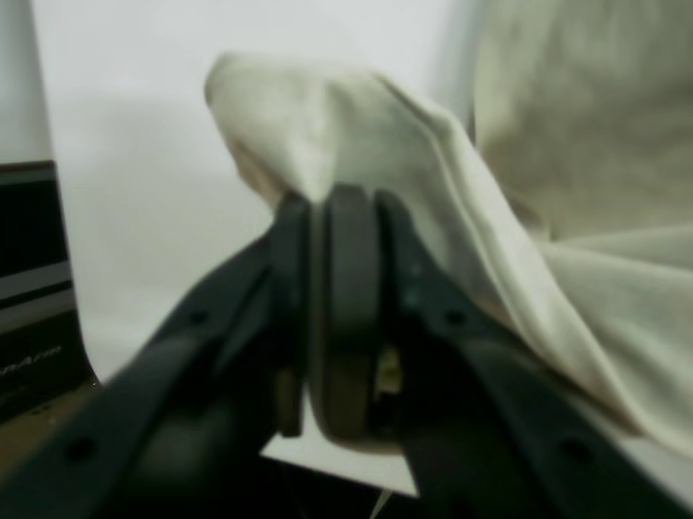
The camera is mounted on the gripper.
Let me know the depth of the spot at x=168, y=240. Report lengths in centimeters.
28.4 cm
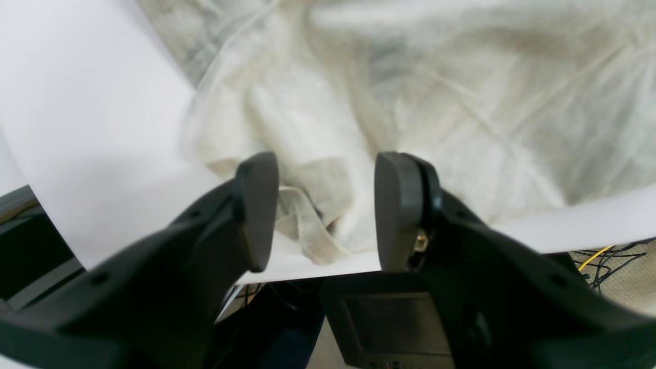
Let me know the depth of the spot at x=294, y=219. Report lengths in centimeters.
18.2 cm
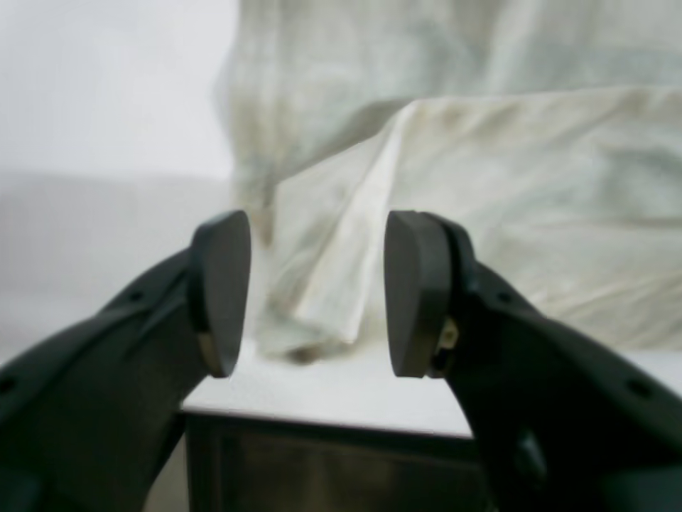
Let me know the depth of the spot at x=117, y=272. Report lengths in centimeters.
19.6 cm
